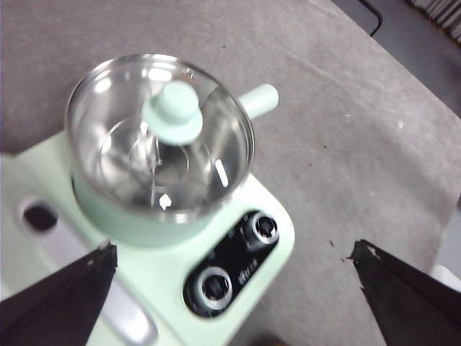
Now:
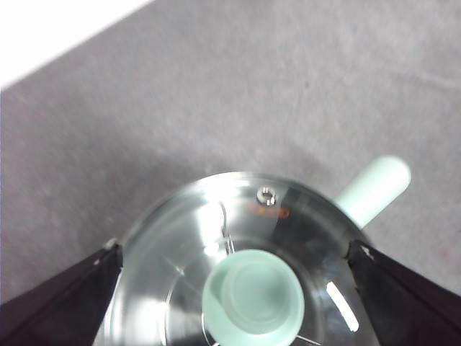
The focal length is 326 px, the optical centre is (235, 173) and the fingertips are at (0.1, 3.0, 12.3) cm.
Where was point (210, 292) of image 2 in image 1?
[149, 105]
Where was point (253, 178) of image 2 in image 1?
[181, 63]
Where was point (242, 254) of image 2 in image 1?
[171, 84]
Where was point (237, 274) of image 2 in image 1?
[168, 88]
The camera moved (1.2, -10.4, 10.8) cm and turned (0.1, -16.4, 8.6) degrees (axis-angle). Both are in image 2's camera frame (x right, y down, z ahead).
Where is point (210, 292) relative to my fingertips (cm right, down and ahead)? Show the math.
In image 1: (149, 105)
Lens distortion: small
Corrected for the turn = (149, 105) rotated by (-0.1, 16.4, -8.6) degrees = (235, 114)
Shift in y = 114 - 292 = -178 px
Pixels from centre = 114 - 173 = -59 px
Depth = (focal length * move down - pixels from centre * move ahead) / shift = (326 * (-10.4) - (-59) * 10.8) / (-178) = (-3390.4 - (-637.2)) / (-178) = -2753.2 / (-178) = 15.5 cm
Right of the camera = (x - centre x) * depth / focal length = (210 - 235) * 15.5 / 326 = -1.2 cm
Down from the camera = (y - centre y) * depth / focal length = (292 - 173) * 15.5 / 326 = 5.7 cm
Offset = (right, down, depth) - fingertips = (-1.2, 5.7, 15.5) - (0.1, 3.0, 12.3) = (-1.3, 2.7, 3.2) cm
Between the fingers? no
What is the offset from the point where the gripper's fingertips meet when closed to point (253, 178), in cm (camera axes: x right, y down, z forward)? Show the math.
In image 1: (181, 63)
Lens distortion: small
Corrected for the turn = (181, 63) rotated by (-0.1, 16.4, -8.6) degrees = (259, 67)
Shift in y = 67 - 178 = -111 px
Pixels from centre = 67 - 173 = -106 px
Depth = (focal length * move down - pixels from centre * move ahead) / shift = (326 * (-10.4) - (-106) * 10.8) / (-111) = (-3390.4 - (-1144.8)) / (-111) = -2245.6 / (-111) = 20.2 cm
Right of the camera = (x - centre x) * depth / focal length = (253 - 235) * 20.2 / 326 = 1.1 cm
Down from the camera = (y - centre y) * depth / focal length = (178 - 173) * 20.2 / 326 = 0.3 cm
Offset = (right, down, depth) - fingertips = (1.1, 0.3, 20.2) - (0.1, 3.0, 12.3) = (1.0, -2.7, 7.9) cm
Between the fingers? no
